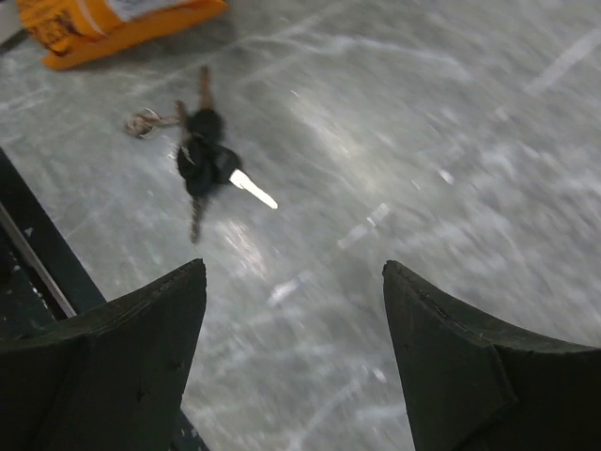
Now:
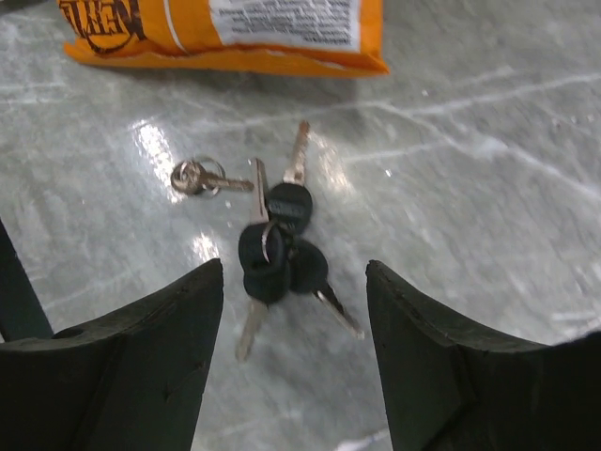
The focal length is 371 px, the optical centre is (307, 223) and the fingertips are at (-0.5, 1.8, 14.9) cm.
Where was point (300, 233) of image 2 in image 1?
[214, 141]
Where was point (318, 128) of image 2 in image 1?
[216, 67]
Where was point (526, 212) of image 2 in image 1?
[379, 84]
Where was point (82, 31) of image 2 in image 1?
[45, 44]
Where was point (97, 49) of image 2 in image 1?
[58, 53]
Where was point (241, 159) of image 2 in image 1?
[168, 103]
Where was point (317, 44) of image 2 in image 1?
[173, 0]
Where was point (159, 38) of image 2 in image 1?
[87, 31]
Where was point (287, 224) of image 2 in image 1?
[204, 137]
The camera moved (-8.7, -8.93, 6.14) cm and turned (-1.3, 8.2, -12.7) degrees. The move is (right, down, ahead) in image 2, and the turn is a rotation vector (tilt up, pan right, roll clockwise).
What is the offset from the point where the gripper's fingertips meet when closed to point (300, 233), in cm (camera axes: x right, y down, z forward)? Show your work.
In image 1: (214, 141)
Lens distortion: small
Without the rotation = (214, 141) rotated by (1.3, -8.2, 12.7) degrees = (178, 103)
Parallax in y = 103 - 233 = -130 px
Pixels from centre = 103 - 223 = -120 px
Depth = (focal length × move down - pixels from centre × move ahead) / parallax = (371 × (-8.93) - (-120) × 6.14) / (-130) = (-3313.03 - (-736.8)) / (-130) = -2576.23 / (-130) = 19.8 cm
Right of the camera = (x - centre x) × depth / focal length = (300 - 307) × 19.8 / 371 = -0.4 cm
Down from the camera = (y - centre y) × depth / focal length = (233 - 223) × 19.8 / 371 = 0.5 cm
From the fingertips = (right, down, depth) - fingertips = (-0.4, 0.5, 19.8) - (-0.5, 1.8, 14.9) = (0.1, -1.3, 4.9) cm
Is that point where the fingertips would close? no
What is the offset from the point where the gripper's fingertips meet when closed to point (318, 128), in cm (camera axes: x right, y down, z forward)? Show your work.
In image 1: (216, 67)
Lens distortion: small
Without the rotation = (216, 67) rotated by (1.3, -8.2, 12.7) degrees = (197, 27)
Parallax in x = 197 - 318 = -121 px
Pixels from centre = 197 - 307 = -110 px
Depth = (focal length × move right - pixels from centre × move ahead) / parallax = (371 × (-8.7) - (-110) × 6.14) / (-121) = (-3227.7 - (-675.4)) / (-121) = -2552.3 / (-121) = 21.1 cm
Right of the camera = (x - centre x) × depth / focal length = (318 - 307) × 21.1 / 371 = 0.6 cm
Down from the camera = (y - centre y) × depth / focal length = (128 - 223) × 21.1 / 371 = -5.4 cm
From the fingertips = (right, down, depth) - fingertips = (0.6, -5.4, 21.1) - (-0.5, 1.8, 14.9) = (1.1, -7.2, 6.2) cm
Is that point where the fingertips would close? no
